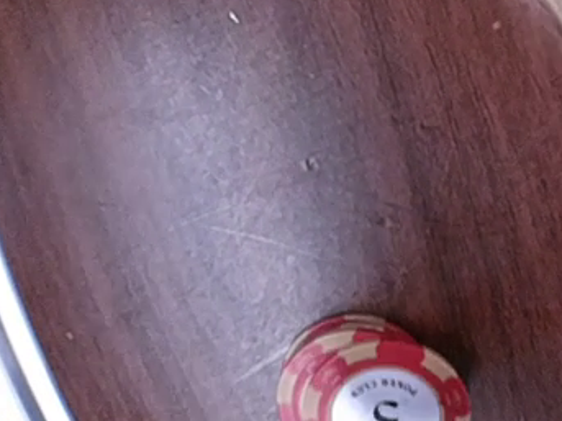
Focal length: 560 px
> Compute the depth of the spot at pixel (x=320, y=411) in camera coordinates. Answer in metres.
Approx. 0.126 metres
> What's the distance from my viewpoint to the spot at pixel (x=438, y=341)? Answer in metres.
Approx. 0.135 metres
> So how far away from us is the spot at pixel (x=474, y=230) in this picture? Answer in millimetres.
Approx. 129 millimetres
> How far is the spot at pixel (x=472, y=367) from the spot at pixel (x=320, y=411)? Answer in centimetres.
Approx. 4.1 centimetres
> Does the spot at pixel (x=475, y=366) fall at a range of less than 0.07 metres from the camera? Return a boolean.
False
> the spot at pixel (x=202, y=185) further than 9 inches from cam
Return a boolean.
False
